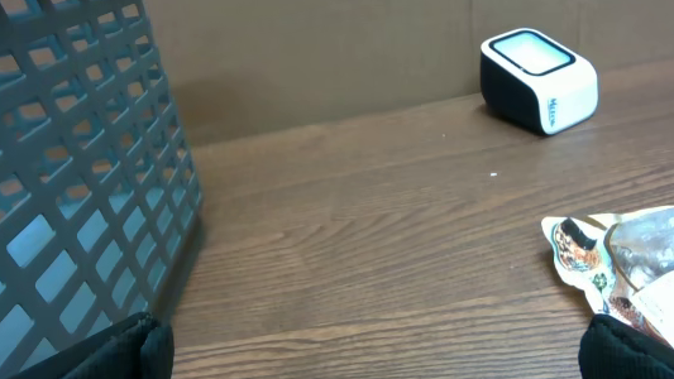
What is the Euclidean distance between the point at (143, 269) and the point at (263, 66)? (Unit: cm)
About 37.3 cm

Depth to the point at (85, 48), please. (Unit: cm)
About 25.6 cm

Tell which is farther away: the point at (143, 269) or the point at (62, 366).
The point at (143, 269)

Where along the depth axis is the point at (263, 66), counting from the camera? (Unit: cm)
About 58.0 cm

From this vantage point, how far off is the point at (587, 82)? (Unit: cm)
About 43.3 cm

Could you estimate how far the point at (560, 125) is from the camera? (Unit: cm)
About 44.5 cm

